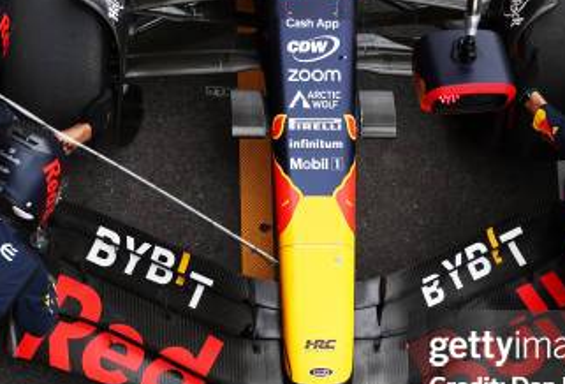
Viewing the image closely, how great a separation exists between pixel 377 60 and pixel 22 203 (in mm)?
2081

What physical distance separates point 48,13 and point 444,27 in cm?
199

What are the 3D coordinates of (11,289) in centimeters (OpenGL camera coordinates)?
(-101, -37, -512)

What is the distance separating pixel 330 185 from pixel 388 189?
3.38 feet

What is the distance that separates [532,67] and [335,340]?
5.28ft

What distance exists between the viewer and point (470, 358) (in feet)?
19.2

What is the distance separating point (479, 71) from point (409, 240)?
105cm

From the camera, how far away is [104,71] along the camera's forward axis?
6025 mm

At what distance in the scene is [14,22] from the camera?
5.95 metres

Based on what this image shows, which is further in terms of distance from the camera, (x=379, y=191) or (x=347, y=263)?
(x=379, y=191)

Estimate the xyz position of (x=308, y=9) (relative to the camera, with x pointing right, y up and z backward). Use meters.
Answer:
(0.11, 0.79, -5.93)

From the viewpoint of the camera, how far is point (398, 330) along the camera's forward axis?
585cm

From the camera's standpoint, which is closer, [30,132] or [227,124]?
[30,132]

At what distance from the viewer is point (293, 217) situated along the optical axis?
5.71 meters

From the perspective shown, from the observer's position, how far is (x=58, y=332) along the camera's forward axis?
573cm

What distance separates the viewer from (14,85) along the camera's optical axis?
593cm

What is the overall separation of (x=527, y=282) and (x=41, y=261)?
216 centimetres

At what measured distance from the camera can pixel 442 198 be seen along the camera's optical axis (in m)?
6.71

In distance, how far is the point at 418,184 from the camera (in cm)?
673

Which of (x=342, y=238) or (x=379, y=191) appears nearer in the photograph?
(x=342, y=238)

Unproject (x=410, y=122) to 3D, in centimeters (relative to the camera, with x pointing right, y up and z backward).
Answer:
(64, 35, -685)
